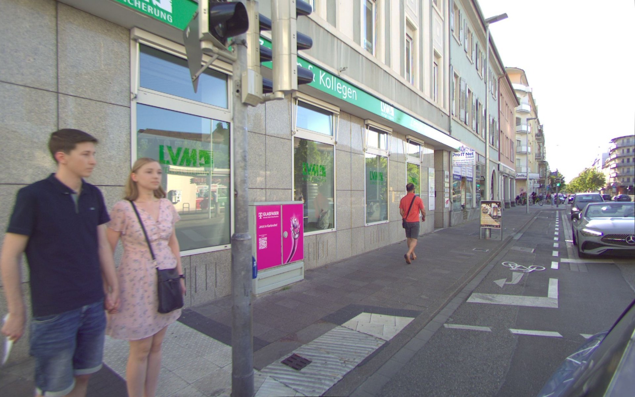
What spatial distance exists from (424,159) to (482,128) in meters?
11.7

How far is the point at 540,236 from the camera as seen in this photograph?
11816 mm

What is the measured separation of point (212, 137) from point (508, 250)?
813 cm

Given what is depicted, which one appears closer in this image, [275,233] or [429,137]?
[275,233]

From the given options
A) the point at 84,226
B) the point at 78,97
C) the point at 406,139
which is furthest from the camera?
the point at 406,139

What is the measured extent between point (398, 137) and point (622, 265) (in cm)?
589

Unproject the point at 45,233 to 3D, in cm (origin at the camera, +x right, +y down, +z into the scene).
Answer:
(-133, 18, 163)

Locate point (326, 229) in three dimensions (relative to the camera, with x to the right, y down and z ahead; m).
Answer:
(0.28, 0.70, 6.84)

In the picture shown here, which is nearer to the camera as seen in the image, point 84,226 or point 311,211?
point 84,226

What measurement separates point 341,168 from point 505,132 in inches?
1113

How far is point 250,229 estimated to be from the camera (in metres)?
4.92

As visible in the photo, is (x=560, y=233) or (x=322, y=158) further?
(x=560, y=233)

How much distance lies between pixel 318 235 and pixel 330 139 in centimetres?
197

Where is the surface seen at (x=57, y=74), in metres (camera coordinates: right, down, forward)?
(-2.47, -1.11, 3.17)

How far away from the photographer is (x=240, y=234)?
5014 millimetres

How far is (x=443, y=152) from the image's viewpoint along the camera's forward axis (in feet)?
45.8

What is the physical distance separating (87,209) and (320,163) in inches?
232

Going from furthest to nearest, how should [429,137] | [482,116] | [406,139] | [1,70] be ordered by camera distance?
[482,116] > [429,137] > [406,139] > [1,70]

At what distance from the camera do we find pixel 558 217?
20488 mm

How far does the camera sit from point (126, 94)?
368cm

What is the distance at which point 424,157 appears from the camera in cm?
1189

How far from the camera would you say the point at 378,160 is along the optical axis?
963 centimetres

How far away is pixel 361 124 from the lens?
26.5ft
